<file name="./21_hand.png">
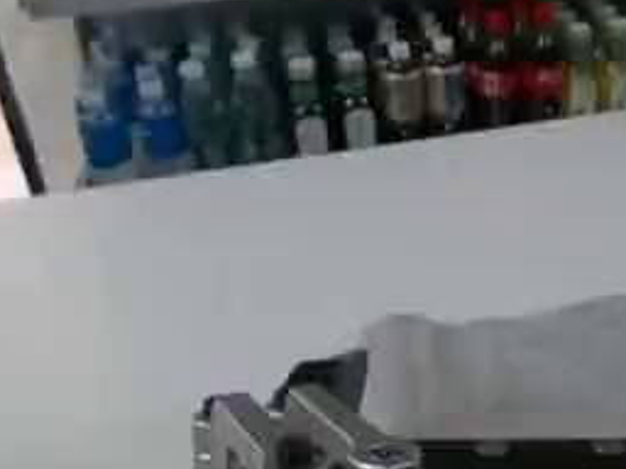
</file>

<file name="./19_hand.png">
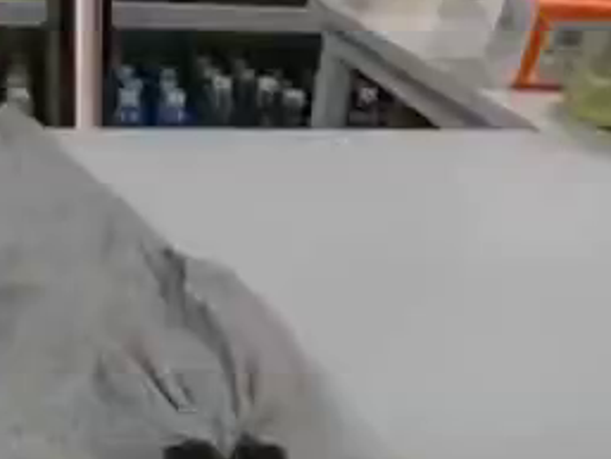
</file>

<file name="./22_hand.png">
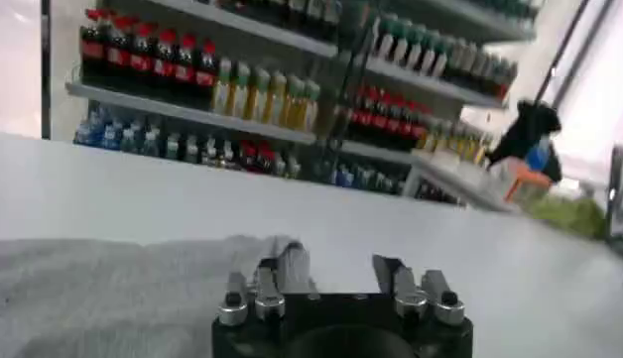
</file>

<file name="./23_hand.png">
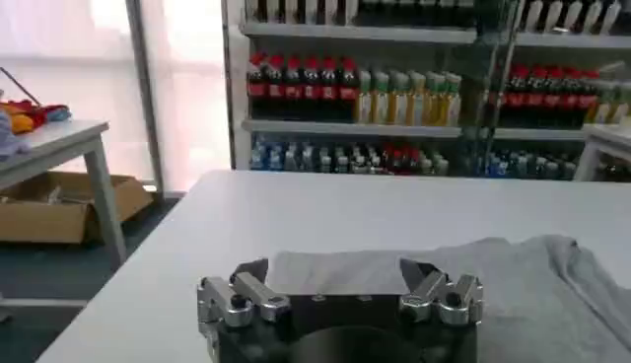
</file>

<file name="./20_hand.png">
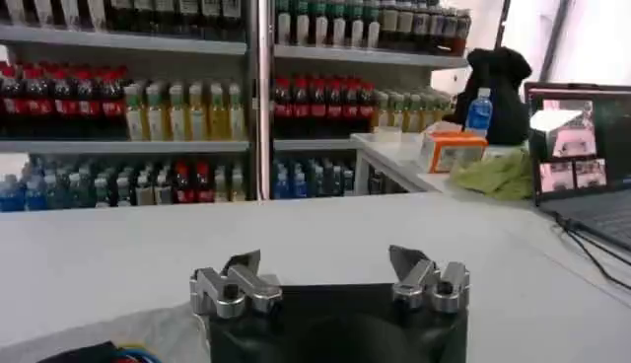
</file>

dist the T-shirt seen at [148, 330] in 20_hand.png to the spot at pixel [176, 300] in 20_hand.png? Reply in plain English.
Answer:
Around 44 millimetres, point to point.
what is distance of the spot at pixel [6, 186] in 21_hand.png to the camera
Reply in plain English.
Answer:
About 1973 millimetres from the camera.
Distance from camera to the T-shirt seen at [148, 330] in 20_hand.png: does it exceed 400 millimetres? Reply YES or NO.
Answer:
NO
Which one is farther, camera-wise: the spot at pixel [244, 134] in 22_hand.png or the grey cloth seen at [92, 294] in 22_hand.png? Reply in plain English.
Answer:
My answer is the spot at pixel [244, 134] in 22_hand.png.
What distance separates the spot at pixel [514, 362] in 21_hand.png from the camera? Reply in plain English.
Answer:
293 millimetres.
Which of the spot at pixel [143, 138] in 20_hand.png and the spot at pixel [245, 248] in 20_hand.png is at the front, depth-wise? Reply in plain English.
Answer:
The spot at pixel [245, 248] in 20_hand.png is closest.
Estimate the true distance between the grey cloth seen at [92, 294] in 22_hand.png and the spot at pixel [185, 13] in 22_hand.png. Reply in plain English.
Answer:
~1409 millimetres
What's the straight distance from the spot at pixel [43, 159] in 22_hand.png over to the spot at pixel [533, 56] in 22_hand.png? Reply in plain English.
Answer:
Just about 2788 millimetres.
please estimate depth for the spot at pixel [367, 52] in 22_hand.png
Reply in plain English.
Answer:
Estimated at 1189 millimetres.
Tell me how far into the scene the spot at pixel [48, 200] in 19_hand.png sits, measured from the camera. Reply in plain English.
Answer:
It's about 413 millimetres away.
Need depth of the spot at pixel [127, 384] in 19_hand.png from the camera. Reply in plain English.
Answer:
272 millimetres or so.
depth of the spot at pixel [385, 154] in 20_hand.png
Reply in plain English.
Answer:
Depth: 983 millimetres.
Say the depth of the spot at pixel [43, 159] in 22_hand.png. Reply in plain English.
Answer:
The spot at pixel [43, 159] in 22_hand.png sits about 425 millimetres away.
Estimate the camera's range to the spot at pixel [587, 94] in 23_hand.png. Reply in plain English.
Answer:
Depth: 1306 millimetres.
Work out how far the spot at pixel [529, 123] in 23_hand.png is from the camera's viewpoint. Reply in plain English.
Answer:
Close to 1354 millimetres.
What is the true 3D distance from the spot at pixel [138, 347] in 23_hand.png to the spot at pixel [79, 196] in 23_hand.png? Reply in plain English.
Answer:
It's about 2217 millimetres.
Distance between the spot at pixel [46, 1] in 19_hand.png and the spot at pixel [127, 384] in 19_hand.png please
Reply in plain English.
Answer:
That's roughly 1068 millimetres.
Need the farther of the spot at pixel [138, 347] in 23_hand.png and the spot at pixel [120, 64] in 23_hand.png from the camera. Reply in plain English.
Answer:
The spot at pixel [120, 64] in 23_hand.png.
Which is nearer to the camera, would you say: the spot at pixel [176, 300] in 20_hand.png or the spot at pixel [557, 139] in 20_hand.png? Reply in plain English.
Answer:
The closer one is the spot at pixel [176, 300] in 20_hand.png.
